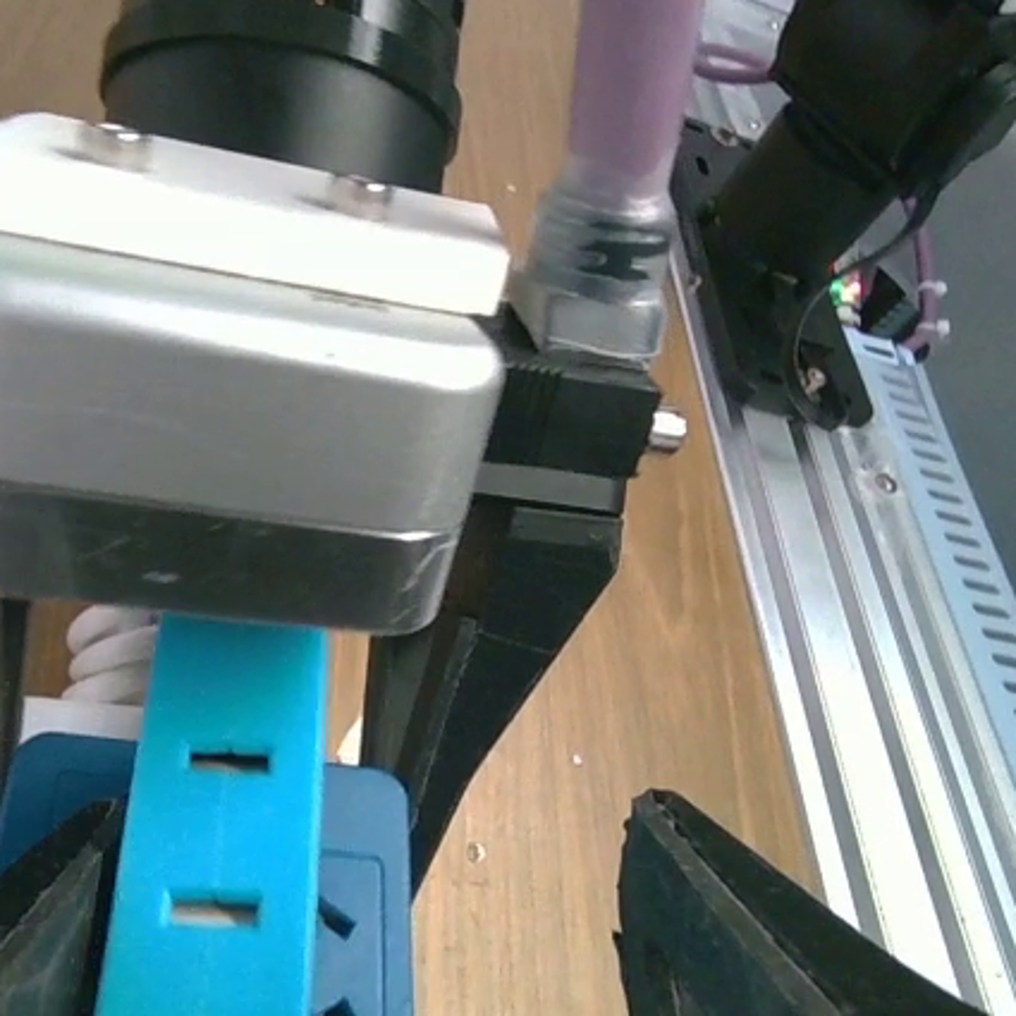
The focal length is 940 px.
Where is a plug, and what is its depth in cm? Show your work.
Position in the image: (213, 890)
Edges: (122, 850), (318, 863)
Size in the image = √((318 − 122)² + (863 − 850)²) = 196 px
Real size ≈ 1.7 cm
Distance = focal length × real size ÷ size in the image = 940 × 1.7 ÷ 196 = 8.2 cm
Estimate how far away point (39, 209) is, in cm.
6.6
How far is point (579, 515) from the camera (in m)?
0.135
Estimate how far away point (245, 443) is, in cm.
6.6
